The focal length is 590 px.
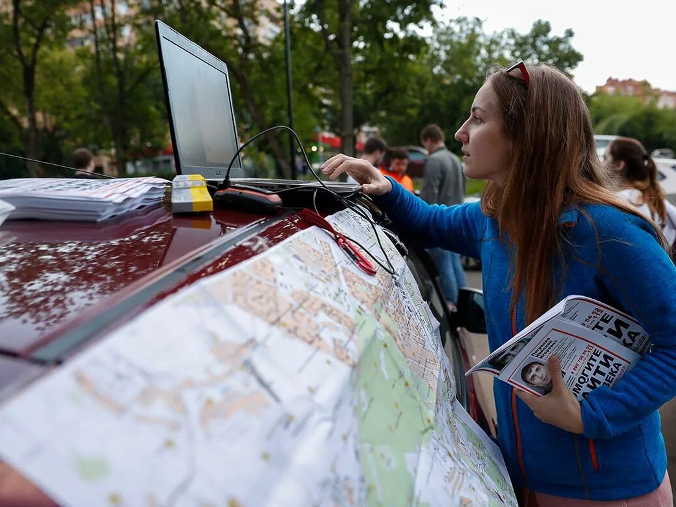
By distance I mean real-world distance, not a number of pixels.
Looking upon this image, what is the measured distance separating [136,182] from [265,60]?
38.1ft

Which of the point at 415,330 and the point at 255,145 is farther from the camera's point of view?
the point at 255,145

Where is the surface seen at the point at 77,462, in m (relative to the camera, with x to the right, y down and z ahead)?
(-0.22, 0.18, 0.51)

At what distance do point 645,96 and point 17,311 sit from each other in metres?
59.6

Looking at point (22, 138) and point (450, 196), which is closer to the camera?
point (450, 196)

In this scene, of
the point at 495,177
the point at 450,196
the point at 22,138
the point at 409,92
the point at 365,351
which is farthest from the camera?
the point at 22,138

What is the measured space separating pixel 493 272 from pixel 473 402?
414 mm

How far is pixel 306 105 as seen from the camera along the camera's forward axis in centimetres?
1428

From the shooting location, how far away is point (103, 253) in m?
1.04

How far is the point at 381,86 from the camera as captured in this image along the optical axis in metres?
11.4

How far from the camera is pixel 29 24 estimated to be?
15090 mm

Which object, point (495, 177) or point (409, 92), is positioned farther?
point (409, 92)

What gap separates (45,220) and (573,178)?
3.95 ft

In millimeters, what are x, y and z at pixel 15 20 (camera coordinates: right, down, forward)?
(-7740, -5593, 14128)

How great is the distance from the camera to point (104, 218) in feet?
4.10

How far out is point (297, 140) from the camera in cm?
159

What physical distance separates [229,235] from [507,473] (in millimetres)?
919

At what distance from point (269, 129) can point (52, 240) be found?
77 centimetres

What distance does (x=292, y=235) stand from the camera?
1.09 m

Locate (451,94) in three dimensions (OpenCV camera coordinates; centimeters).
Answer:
(646, -906, 3338)

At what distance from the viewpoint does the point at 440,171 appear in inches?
249

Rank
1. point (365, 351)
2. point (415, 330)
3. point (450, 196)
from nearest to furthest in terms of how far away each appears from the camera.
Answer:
1. point (365, 351)
2. point (415, 330)
3. point (450, 196)

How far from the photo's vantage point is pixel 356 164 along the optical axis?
1932 millimetres
